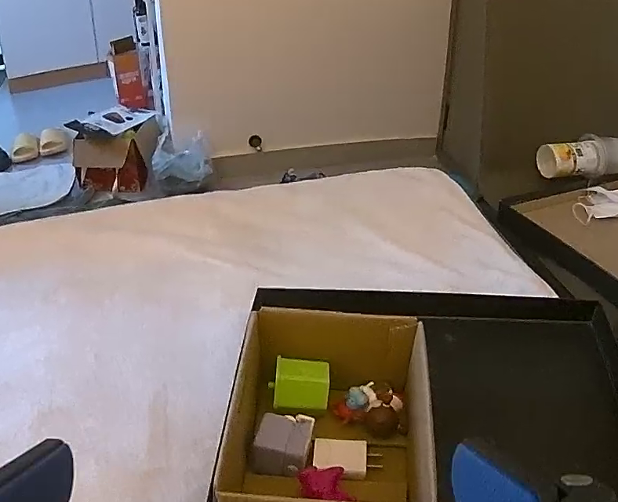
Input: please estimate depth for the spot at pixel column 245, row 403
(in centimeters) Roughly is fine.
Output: Around 47 cm.
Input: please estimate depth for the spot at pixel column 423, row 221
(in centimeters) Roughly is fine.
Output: Around 83 cm.
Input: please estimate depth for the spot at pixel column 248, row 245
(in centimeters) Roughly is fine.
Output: Around 79 cm.
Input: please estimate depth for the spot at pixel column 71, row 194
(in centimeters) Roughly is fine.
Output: Around 177 cm.
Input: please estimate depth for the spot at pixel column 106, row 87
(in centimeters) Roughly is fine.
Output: Around 261 cm.
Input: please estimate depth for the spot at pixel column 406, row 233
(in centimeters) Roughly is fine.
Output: Around 81 cm.
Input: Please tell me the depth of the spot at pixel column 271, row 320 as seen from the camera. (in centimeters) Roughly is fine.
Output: Looks like 53 cm.
